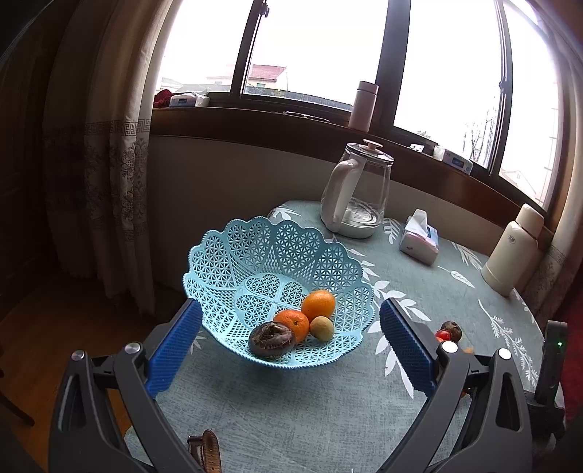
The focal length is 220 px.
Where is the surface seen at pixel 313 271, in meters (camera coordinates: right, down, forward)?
(0.035, 0.048, 0.321)

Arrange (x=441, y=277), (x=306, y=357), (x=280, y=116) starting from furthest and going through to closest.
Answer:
1. (x=280, y=116)
2. (x=441, y=277)
3. (x=306, y=357)

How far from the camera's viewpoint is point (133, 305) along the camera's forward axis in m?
0.946

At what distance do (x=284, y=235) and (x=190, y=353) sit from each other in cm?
20.9

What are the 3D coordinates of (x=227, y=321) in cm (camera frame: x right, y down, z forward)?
(-6.8, 9.2, 23.0)

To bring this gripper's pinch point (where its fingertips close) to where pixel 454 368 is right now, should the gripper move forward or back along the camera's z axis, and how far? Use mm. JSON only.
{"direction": "back", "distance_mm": 80}

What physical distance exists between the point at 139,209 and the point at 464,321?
1.029 meters

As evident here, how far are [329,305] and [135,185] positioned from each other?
0.791 meters

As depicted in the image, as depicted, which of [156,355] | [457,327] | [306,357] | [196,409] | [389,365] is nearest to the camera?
[156,355]

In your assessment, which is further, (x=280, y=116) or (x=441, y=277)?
(x=280, y=116)

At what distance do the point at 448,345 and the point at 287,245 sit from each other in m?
0.280

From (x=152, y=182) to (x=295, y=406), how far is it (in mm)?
924

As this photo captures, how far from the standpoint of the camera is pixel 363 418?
6.30 inches

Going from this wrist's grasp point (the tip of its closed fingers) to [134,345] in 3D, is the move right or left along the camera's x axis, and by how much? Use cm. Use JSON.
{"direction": "left", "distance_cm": 5.9}

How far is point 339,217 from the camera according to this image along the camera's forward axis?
18.04 inches

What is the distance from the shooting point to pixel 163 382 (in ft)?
0.202

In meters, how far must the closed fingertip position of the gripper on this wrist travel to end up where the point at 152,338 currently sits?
0.081

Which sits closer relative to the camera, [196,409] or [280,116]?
[196,409]

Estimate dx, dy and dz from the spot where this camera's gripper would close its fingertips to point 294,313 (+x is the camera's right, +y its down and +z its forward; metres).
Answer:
(0.006, 0.045, 0.098)

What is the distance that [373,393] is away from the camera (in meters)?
0.188

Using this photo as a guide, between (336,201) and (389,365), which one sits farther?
(336,201)

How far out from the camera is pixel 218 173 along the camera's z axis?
0.720 meters

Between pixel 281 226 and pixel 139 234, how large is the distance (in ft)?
2.384

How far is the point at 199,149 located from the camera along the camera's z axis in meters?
0.694

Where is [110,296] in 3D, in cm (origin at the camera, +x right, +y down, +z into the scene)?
(-94.5, 30.5, 87.4)

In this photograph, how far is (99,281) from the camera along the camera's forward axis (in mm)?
972

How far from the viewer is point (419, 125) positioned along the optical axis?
66.1cm
